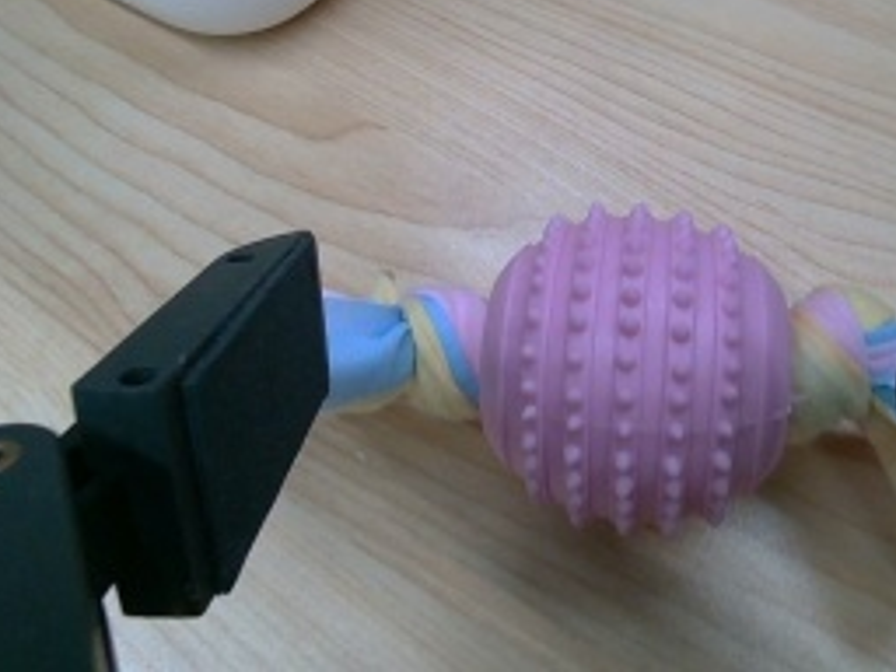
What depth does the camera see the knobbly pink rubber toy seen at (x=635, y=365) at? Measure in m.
Maybe 0.111 m.
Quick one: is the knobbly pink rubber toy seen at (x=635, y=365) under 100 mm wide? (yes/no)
yes
